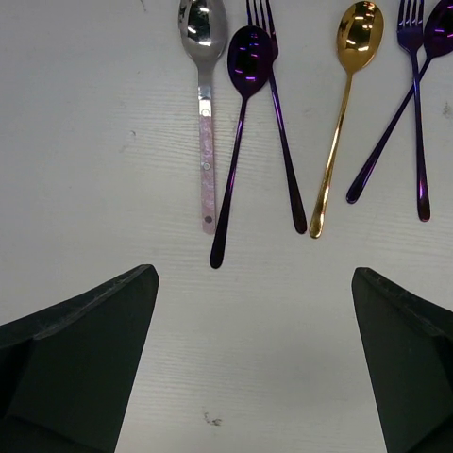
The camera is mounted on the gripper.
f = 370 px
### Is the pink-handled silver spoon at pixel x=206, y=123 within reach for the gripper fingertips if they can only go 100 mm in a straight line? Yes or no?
no

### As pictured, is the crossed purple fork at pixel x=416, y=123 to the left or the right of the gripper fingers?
right

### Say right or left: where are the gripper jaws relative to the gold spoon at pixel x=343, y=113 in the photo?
left

